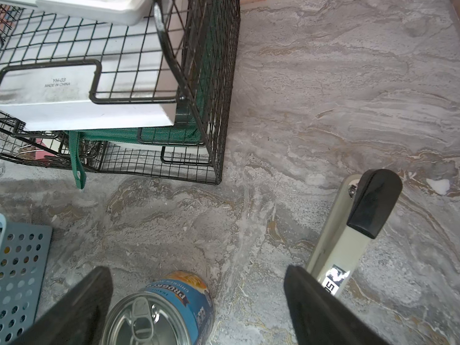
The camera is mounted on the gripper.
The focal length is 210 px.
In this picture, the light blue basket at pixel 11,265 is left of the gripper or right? left
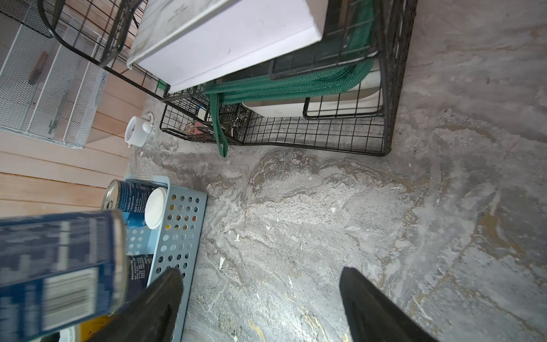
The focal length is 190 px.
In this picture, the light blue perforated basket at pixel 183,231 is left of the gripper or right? left
